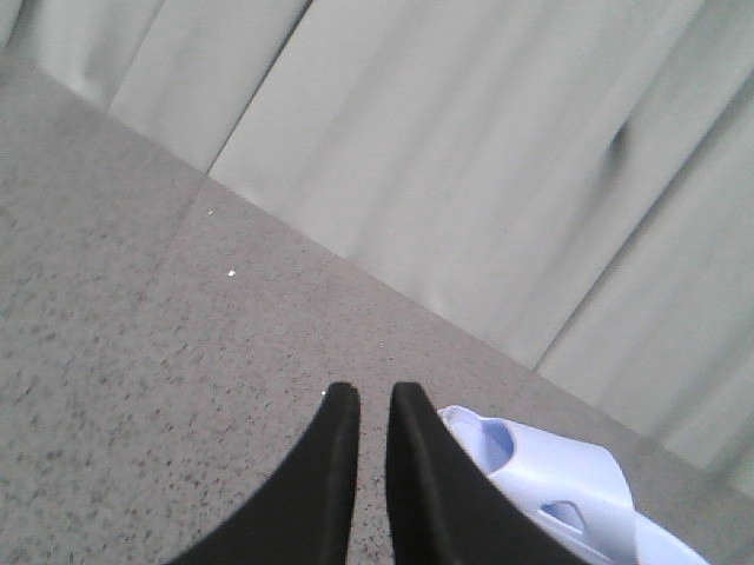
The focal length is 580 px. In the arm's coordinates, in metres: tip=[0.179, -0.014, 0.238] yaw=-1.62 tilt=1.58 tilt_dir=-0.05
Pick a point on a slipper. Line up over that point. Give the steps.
Slipper: at (566, 483)
Going straight down, the gripper lands: below the picture
Error right in the picture ≈ 0.192 m
Error up in the picture ≈ 0.186 m
Picture right, in the arm's axes = (cos(yaw), sin(yaw)) = (cos(-1.62), sin(-1.62)) = (-0.049, -0.999)
Picture up, in the arm's axes = (-sin(yaw), cos(yaw)) = (0.999, -0.049)
Move = error right × picture right + error up × picture up = 0.192 × (-0.049, -0.999) + 0.186 × (0.999, -0.049) = (0.176, -0.201) m
New position = tip + move = (0.179, -0.014) + (0.176, -0.201) = (0.355, -0.215) m
Distance to move = √(0.176² + (-0.201)²) = 0.267 m
Lined up to begin with (within 0.02 m)? 0.267 ≥ 0.02, so no
